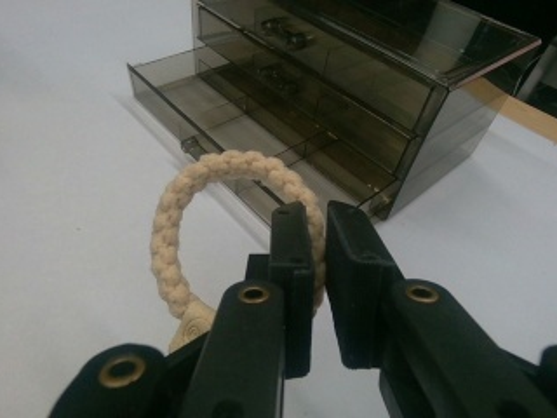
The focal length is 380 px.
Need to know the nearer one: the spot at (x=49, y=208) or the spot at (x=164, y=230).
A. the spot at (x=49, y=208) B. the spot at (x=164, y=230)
B.
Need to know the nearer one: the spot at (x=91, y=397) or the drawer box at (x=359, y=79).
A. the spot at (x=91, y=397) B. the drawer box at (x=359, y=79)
A.
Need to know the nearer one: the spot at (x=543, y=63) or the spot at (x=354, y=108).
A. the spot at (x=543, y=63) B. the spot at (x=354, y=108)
B.
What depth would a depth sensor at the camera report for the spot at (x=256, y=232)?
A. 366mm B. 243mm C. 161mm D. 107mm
B.
